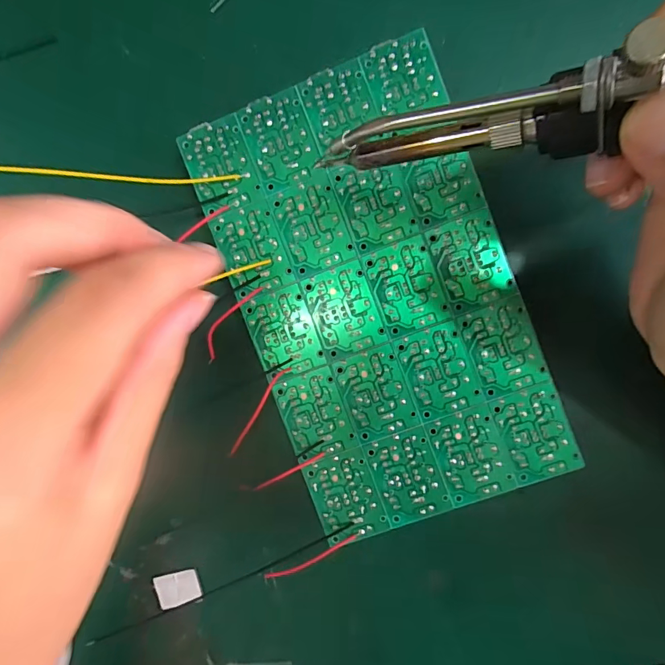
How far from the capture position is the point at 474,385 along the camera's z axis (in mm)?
168

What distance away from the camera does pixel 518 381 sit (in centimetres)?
16.6

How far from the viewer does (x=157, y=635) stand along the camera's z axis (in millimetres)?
199

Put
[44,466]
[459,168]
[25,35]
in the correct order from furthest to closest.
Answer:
[25,35] > [459,168] > [44,466]

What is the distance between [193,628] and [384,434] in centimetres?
12.7

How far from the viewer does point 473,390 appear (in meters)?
0.168

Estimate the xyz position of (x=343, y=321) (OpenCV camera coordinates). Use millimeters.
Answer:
(4, -4, 172)

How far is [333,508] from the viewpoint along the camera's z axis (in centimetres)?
17.4

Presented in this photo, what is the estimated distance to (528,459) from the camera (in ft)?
0.545

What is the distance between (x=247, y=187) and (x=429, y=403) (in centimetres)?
11.0

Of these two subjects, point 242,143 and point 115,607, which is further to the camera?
point 115,607

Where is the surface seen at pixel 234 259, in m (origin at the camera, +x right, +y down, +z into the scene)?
(-0.039, -0.029, 0.174)

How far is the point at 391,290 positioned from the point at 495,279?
0.128ft

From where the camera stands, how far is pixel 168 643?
0.198m

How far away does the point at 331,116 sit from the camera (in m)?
0.168

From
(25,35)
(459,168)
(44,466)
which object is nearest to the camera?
(44,466)

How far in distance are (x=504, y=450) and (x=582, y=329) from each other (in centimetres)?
5.6

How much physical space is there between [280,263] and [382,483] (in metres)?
0.095

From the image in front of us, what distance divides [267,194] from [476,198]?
0.080m

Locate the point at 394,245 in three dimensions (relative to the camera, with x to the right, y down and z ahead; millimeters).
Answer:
(24, -34, 169)

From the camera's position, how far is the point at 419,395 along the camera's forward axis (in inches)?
6.69

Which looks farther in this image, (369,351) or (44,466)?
(369,351)
